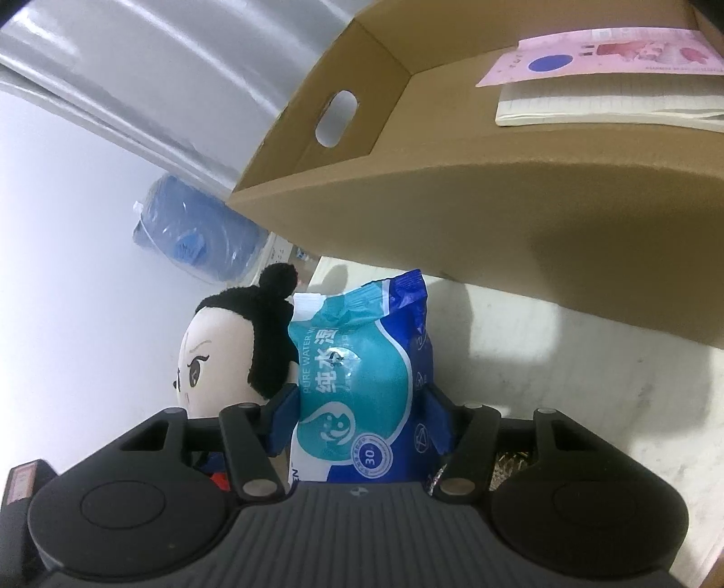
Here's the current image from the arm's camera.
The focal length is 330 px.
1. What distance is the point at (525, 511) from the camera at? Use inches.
1.8 inches
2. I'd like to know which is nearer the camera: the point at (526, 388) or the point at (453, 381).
The point at (526, 388)
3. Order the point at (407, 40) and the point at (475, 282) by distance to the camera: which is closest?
The point at (475, 282)
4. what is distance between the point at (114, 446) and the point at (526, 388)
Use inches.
6.7 inches
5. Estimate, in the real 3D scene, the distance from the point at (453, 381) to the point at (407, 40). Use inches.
12.9 inches
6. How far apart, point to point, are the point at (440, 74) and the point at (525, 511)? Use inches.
14.3 inches
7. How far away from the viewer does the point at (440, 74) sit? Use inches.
10.7 inches
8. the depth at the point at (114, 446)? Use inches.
2.4 inches
